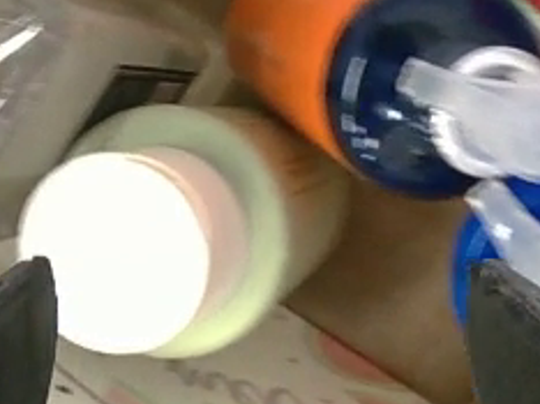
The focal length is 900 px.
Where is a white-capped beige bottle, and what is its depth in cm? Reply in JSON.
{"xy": [183, 218], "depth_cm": 20.7}
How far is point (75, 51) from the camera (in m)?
0.22
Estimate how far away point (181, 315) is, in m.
0.21
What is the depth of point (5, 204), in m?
0.24
